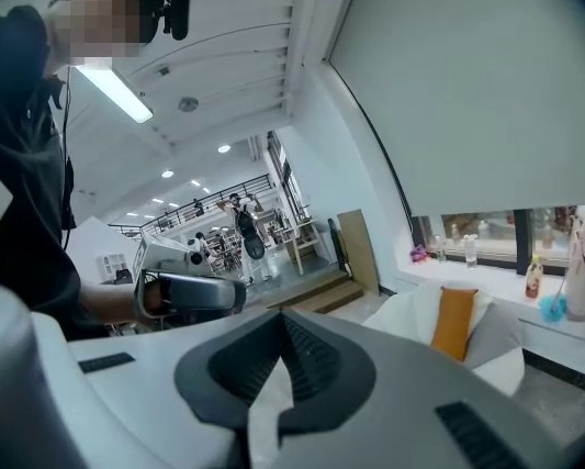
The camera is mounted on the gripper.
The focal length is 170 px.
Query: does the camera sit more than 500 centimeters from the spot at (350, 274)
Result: no
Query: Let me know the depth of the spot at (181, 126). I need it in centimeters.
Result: 186.9
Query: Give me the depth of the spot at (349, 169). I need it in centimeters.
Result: 161.9
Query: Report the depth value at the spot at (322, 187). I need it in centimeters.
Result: 249.3
